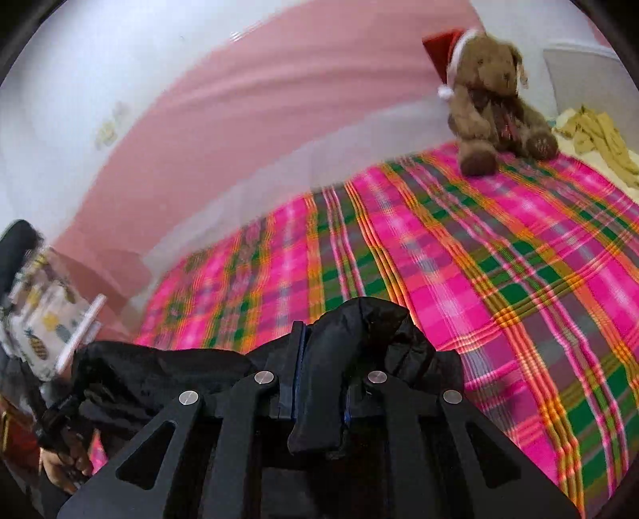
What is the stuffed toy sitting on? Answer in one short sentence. The stuffed toy is sitting on a plaid cover.
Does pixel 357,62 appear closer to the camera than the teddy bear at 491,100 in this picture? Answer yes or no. no
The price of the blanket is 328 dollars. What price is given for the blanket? 328 dollars
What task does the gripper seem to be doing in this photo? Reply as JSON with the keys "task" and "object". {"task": "holding or handling fabric over a bed", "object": "black cloth"}
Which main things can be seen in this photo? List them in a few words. Teddy bear, Santa hat, plaid cover, black fabric, yellow cloth, gripper
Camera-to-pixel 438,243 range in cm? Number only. 40.7
